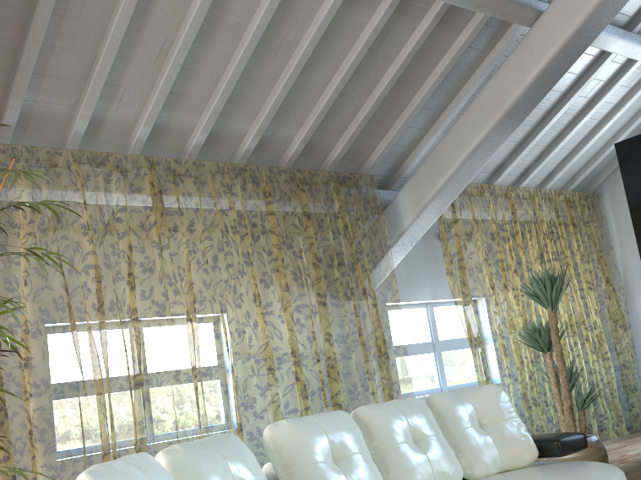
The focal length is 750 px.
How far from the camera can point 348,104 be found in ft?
18.5

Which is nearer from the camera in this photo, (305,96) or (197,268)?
(305,96)

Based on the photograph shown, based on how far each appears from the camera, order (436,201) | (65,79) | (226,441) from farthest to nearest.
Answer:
(436,201)
(65,79)
(226,441)

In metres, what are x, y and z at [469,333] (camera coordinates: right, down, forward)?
(3.43, 2.16, 17.27)

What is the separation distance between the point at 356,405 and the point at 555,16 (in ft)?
22.1

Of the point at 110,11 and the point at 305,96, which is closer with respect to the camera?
the point at 110,11

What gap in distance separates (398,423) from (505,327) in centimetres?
1031

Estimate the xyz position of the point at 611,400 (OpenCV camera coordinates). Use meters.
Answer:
(7.20, 3.97, 18.64)

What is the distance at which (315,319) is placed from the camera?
9882 millimetres

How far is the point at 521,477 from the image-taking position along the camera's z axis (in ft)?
10.8

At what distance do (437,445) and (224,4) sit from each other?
279cm

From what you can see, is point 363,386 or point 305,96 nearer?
point 305,96

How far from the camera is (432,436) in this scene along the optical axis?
3.33 m

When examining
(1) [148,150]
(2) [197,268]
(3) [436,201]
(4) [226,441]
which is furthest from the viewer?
(2) [197,268]

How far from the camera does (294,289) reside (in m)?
10.7

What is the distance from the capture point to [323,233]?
1130cm

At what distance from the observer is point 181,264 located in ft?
32.1

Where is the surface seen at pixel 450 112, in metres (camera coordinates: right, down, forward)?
(1.06, -1.04, 6.18)

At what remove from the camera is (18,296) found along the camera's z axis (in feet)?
31.8

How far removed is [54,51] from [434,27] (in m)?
2.63

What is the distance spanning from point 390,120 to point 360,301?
5.39 metres

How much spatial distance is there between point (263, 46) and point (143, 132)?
3.15 ft

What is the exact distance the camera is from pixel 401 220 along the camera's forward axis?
20.8ft
